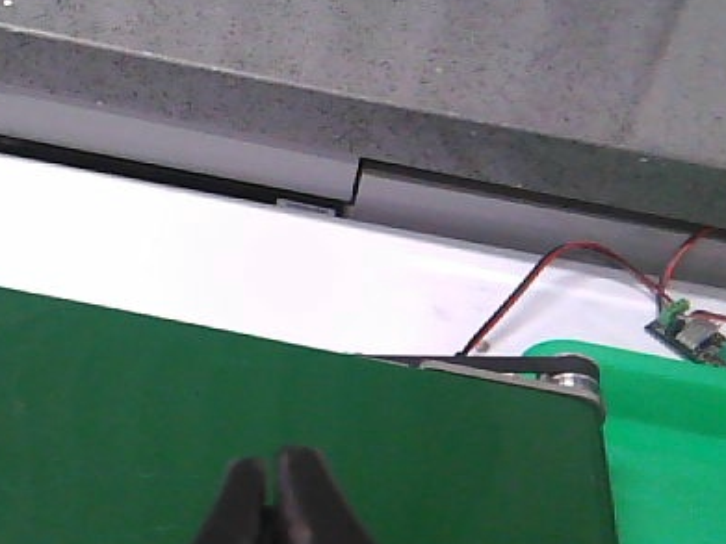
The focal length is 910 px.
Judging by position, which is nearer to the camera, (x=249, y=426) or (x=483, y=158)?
(x=249, y=426)

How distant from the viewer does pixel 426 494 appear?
347mm

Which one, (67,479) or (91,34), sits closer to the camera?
(67,479)

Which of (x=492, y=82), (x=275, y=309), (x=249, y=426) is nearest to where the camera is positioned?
(x=249, y=426)

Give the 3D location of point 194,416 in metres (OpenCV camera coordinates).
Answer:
(-0.066, 0.057, 0.353)

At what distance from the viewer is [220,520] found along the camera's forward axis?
0.302ft

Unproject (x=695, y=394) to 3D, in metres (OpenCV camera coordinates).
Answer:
(0.165, 0.061, 0.480)

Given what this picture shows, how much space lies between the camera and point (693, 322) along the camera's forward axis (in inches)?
21.51

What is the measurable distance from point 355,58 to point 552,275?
0.178 meters

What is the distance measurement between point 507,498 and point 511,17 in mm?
377

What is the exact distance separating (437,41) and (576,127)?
11.0cm

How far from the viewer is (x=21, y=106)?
55.3cm

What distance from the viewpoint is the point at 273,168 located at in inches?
22.49

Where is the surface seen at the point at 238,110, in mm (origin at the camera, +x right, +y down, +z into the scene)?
(-72, -94, 526)

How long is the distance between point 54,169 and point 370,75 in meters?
0.209

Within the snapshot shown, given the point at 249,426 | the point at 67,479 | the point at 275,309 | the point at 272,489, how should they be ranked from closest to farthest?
the point at 272,489
the point at 67,479
the point at 249,426
the point at 275,309

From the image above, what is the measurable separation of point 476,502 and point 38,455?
163 mm

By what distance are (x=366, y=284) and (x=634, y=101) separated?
0.629 feet

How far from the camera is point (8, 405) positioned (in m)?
0.339

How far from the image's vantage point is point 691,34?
25.68 inches

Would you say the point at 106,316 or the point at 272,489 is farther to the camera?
the point at 106,316

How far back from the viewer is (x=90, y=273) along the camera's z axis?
0.503 meters

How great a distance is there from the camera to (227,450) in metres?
0.344
